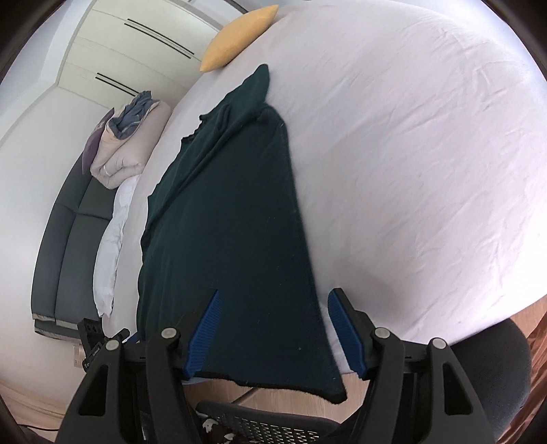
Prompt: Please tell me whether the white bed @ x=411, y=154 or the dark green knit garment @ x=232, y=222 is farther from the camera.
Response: The dark green knit garment.

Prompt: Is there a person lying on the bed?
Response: No, nobody is lying on the bed.

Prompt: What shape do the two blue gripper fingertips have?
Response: Flat and tapered

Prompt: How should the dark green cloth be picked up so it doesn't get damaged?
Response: Grip a good fold of the fabric gently and lift slowly so it doesn't snag or stretch.

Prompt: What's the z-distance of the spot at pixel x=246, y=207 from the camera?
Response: 0.221 m.

